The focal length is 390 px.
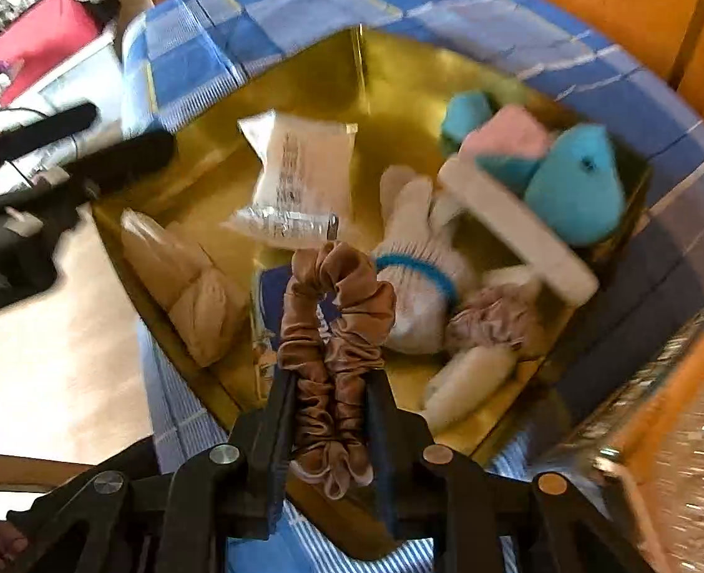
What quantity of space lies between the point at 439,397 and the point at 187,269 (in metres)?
0.156

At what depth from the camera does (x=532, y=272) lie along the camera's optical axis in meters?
0.172

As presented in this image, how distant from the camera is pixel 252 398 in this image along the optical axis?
0.204 metres

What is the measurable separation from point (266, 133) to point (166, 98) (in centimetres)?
21.8

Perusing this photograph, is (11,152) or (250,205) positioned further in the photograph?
(250,205)

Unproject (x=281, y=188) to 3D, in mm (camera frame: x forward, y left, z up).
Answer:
(211, 40, 56)

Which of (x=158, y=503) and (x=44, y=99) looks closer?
(x=158, y=503)

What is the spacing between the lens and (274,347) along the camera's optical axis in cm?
18.4

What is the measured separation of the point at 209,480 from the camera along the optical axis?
0.219 ft

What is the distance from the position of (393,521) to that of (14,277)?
0.104 meters

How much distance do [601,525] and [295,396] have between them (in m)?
0.088

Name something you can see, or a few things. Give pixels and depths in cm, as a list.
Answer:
- gold tray (400, 80): 30.2 cm
- blue plush toy (581, 192): 17.5 cm
- white plush rabbit (419, 274): 17.8 cm
- white packet (300, 180): 21.3 cm
- brown satin scrunchie (337, 330): 11.6 cm

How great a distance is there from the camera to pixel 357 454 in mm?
107

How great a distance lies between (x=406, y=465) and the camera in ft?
0.255

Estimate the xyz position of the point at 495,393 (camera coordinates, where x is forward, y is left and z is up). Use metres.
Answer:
(0.182, -0.074, -0.055)

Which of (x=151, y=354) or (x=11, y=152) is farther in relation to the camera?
(x=151, y=354)

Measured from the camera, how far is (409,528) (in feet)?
0.218

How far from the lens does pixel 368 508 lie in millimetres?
169
